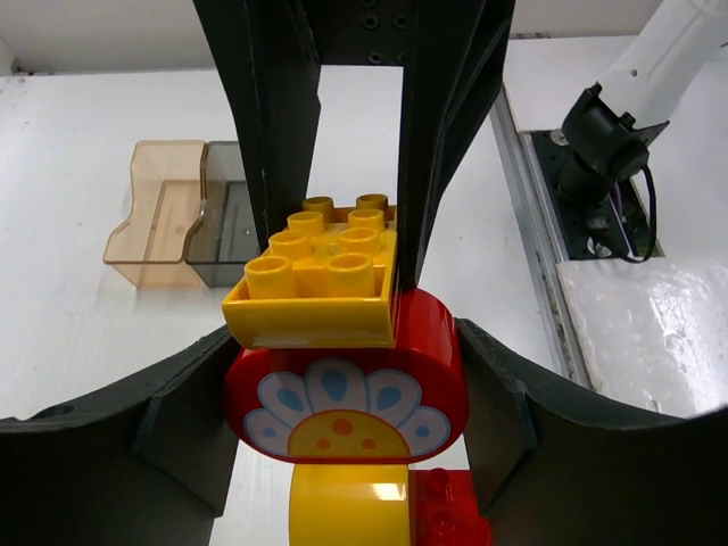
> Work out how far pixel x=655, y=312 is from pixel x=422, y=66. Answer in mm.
508 mm.
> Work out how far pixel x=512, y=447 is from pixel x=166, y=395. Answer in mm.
68 mm.
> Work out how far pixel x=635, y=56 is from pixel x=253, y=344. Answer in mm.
453 mm.
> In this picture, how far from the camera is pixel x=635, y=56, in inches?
15.5 in.
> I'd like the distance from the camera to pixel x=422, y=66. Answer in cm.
9.8 cm.
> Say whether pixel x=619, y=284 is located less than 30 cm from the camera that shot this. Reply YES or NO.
NO.
